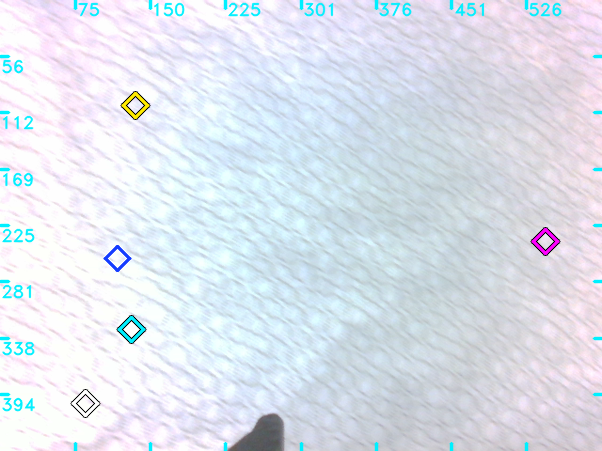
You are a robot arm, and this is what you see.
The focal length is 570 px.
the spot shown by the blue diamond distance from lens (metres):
0.28
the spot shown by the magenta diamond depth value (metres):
0.30
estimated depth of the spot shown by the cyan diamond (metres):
0.28
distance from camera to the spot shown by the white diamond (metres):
0.27
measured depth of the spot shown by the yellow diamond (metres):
0.28
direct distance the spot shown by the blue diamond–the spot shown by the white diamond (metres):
0.07
